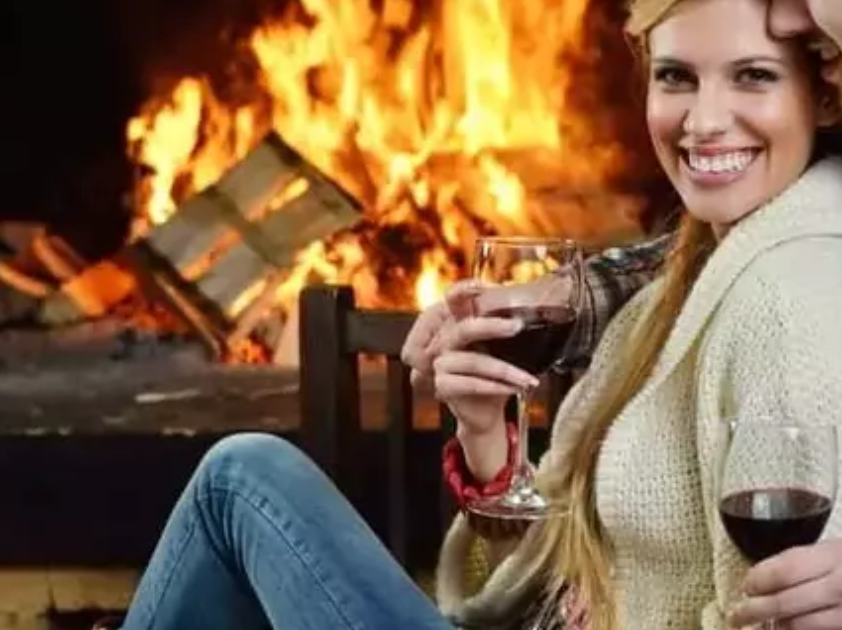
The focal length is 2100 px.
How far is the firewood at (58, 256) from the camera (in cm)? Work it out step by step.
Opposite edges: (35, 234), (77, 275)
Actual span ≈ 8.3 cm
Span in the image = √((77 − 35)² + (275 − 234)²) = 59 px
Distance from the camera = focal length × actual span ÷ span in the image = 2100 × 8.3 ÷ 59 = 295.4 cm
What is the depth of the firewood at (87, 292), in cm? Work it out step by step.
Opposite edges: (43, 323), (127, 268)
Actual span ≈ 14.1 cm
Span in the image = √((127 − 43)² + (323 − 268)²) = 100 px
Distance from the camera = focal length × actual span ÷ span in the image = 2100 × 14.1 ÷ 100 = 296.1 cm
